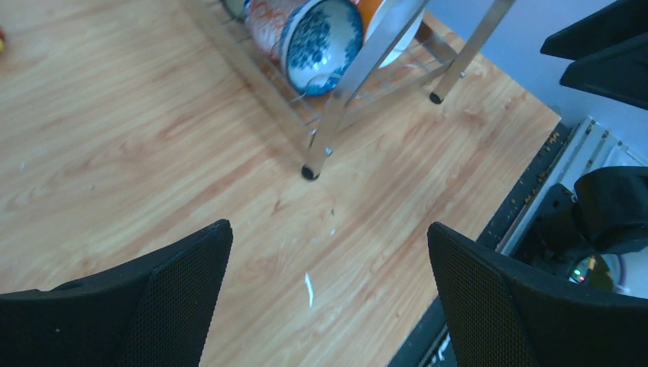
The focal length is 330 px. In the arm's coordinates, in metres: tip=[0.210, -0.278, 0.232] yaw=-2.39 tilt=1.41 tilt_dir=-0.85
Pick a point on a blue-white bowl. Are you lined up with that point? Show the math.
Blue-white bowl: at (320, 40)
Spot straight below the gripper: (280, 311)
Gap right in the picture ~ 0.012 m
Gap up in the picture ~ 0.323 m
Picture right, in the arm's axes = (cos(yaw), sin(yaw)) = (cos(-2.39), sin(-2.39)) = (-0.731, -0.683)
Picture up, in the arm's axes = (-sin(yaw), cos(yaw)) = (0.683, -0.731)
Move = gap right * picture right + gap up * picture up = 0.012 * (-0.731, -0.683) + 0.323 * (0.683, -0.731) = (0.212, -0.244) m
Goal = tip + move = (0.210, -0.278) + (0.212, -0.244) = (0.422, -0.522) m
Distance to move = sqrt(0.212**2 + (-0.244)**2) = 0.323 m
Lined up (within 0.02 m)? 0.323 >= 0.02, so no
